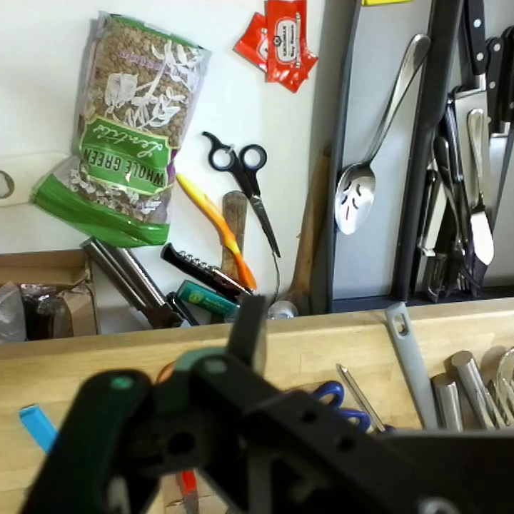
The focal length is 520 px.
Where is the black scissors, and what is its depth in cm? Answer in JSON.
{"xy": [243, 168], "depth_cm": 56.9}
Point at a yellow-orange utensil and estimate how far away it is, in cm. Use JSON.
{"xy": [198, 197], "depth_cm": 56.5}
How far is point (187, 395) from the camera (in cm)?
11.2
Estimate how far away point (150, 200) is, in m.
0.52
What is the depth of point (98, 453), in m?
0.09
